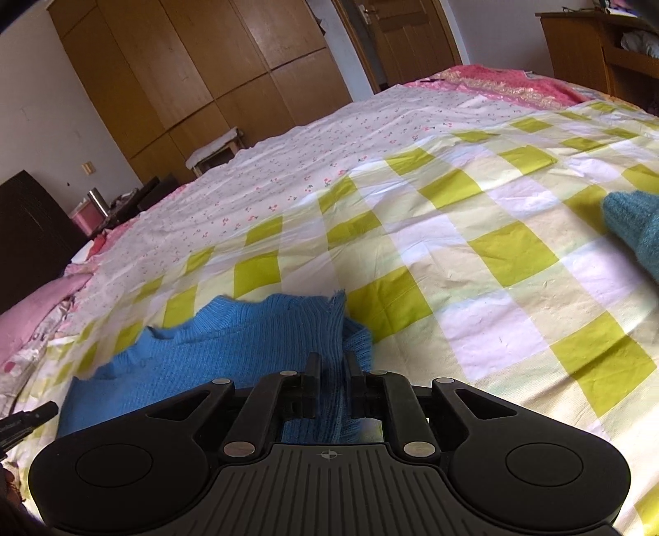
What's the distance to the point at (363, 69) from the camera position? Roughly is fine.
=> I'd say 212 cm.
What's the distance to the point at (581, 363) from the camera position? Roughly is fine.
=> I'd say 13 cm.
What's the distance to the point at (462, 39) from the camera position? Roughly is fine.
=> I'd say 194 cm.
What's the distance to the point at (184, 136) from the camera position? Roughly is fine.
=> I'd say 185 cm.
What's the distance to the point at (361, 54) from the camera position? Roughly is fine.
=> I'd say 203 cm.
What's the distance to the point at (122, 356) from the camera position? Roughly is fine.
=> I'd say 29 cm.
